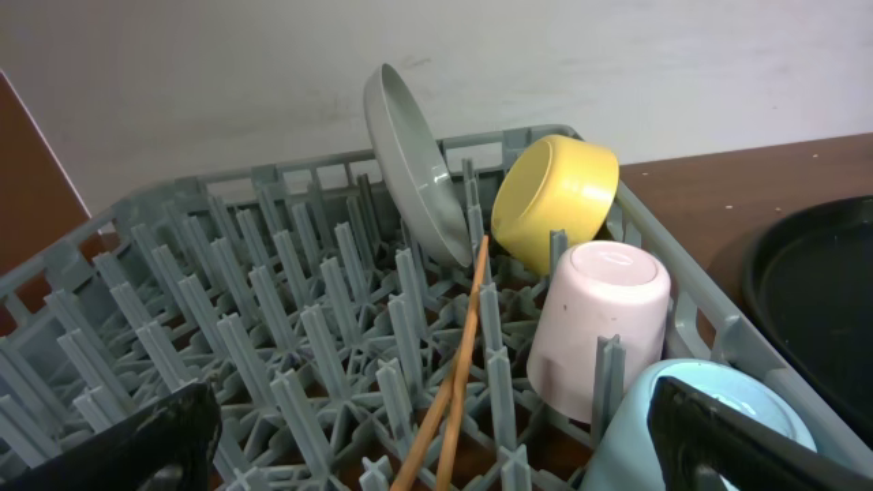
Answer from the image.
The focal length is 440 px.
> Is it the black tray at pixel (808, 268) or the yellow bowl at pixel (555, 195) that's closer to the gripper fingers? Answer in JSON.
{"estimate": "yellow bowl"}
